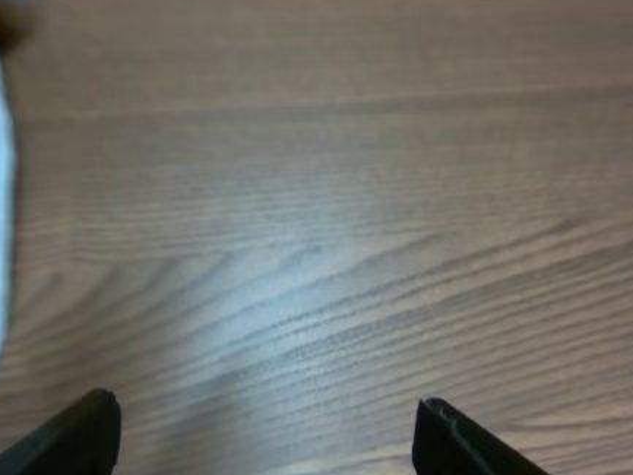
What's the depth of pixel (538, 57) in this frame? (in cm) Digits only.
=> 36.3
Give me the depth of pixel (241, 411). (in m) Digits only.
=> 0.252
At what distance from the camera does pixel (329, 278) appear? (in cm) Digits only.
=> 28.3
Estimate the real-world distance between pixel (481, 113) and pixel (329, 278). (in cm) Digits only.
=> 16.1
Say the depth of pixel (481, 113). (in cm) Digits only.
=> 33.8
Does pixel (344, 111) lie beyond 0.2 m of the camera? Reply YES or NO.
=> YES.
